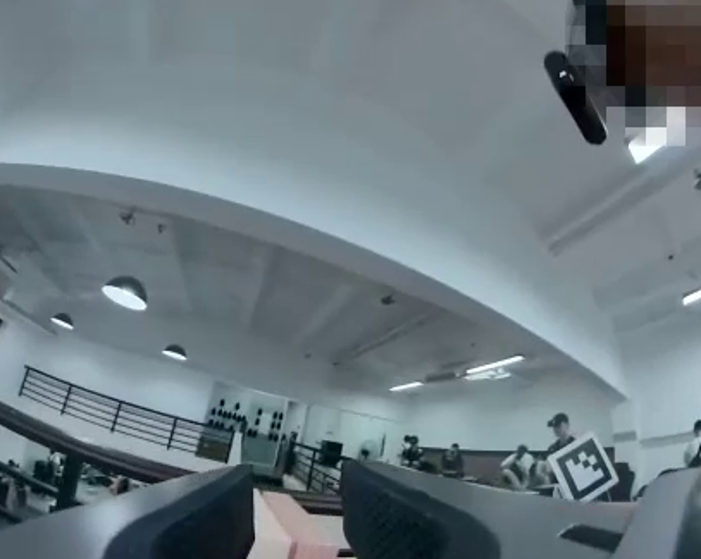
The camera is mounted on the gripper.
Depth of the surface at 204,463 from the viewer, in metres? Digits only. 4.378
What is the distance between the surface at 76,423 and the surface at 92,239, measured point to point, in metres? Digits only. 4.462
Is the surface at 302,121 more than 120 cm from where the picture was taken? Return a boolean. True
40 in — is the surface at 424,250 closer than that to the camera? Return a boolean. False
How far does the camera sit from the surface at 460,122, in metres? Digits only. 2.207
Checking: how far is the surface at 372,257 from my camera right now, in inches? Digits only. 56.0
